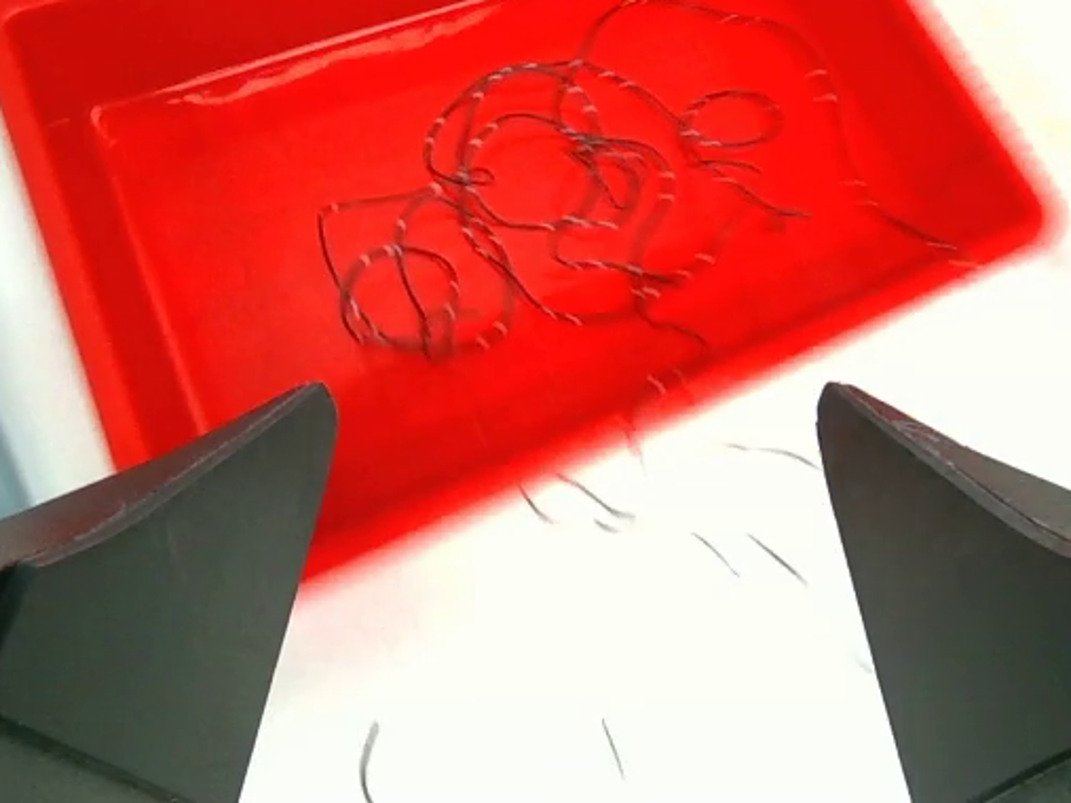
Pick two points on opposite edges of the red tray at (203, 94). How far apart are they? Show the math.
Real size ≈ 43.1 cm
Edge pixels: (68, 310), (931, 32)
Size in pixels = √((931 − 68)² + (310 − 32)²) = 907 px
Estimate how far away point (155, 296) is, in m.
0.400
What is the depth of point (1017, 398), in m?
0.448
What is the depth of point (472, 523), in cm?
39.4
